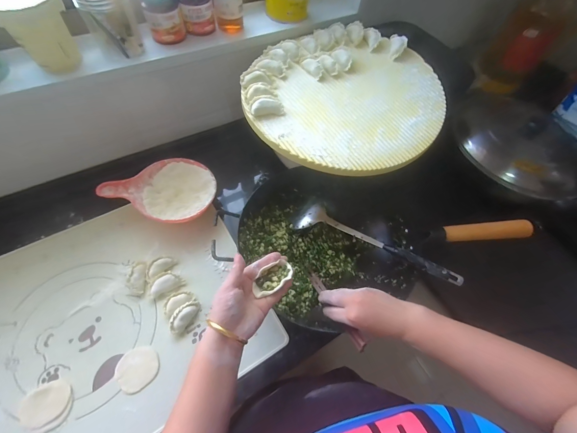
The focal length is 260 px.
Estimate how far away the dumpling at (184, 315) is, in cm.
48.9
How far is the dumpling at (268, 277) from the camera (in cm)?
38.6
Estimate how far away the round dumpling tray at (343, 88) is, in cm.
52.3
